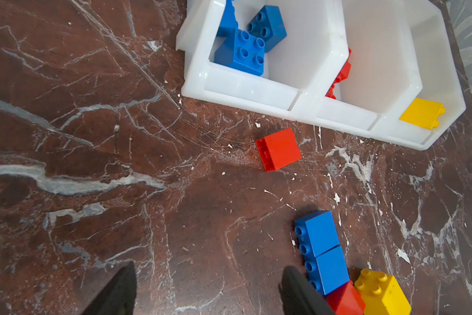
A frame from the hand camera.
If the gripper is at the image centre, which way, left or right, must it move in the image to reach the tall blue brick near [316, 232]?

right

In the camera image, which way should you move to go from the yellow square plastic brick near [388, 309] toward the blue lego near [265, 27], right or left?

left

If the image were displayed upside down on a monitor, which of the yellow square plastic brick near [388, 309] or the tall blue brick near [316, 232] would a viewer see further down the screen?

the tall blue brick

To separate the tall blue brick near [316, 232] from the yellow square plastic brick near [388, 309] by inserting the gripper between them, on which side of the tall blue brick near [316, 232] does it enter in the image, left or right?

right

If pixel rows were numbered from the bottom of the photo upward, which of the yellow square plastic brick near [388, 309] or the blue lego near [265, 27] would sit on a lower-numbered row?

the yellow square plastic brick

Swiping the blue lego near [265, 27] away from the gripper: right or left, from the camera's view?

right

